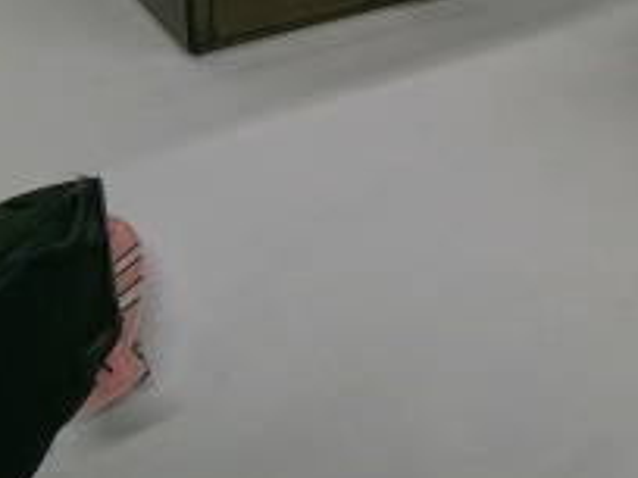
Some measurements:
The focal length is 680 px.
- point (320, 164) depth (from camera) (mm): 212
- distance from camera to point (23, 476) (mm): 77
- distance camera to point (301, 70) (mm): 246
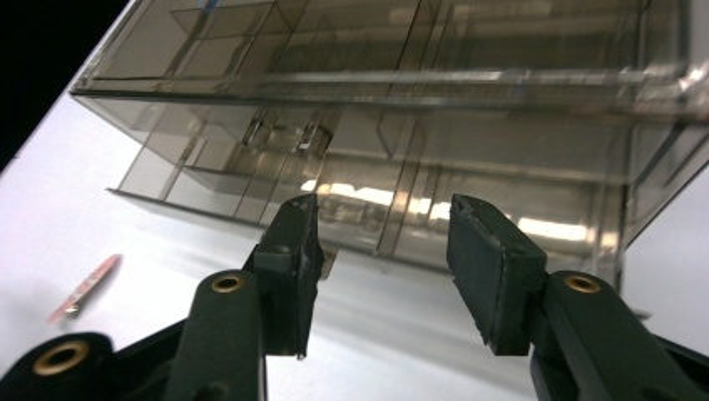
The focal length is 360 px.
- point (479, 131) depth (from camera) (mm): 98
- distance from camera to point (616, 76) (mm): 77
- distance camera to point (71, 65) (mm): 432
